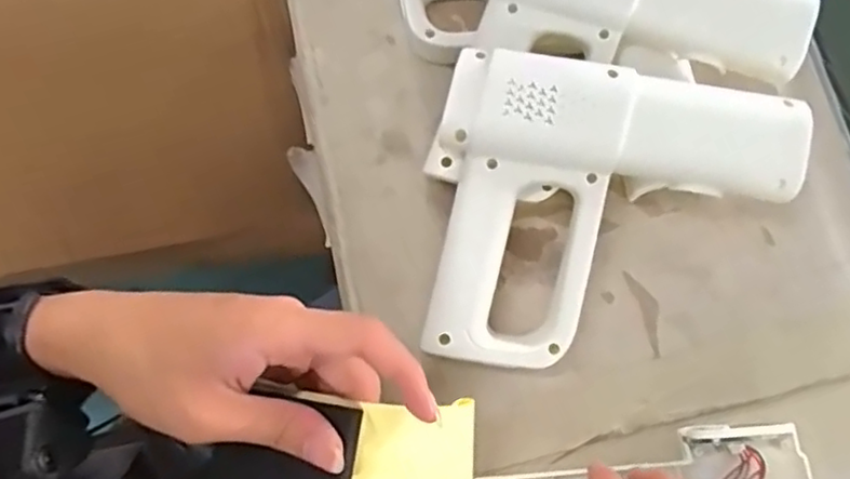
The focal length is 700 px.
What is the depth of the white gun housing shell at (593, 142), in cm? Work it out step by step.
Edge pixels: (424, 169), (808, 169)
Actual size ≈ 22.3 cm
Size in pixels = 808 − 424 = 384 px
Depth = focal length × actual size ÷ size in pixels = 700 × 22.3 ÷ 384 = 40.7 cm
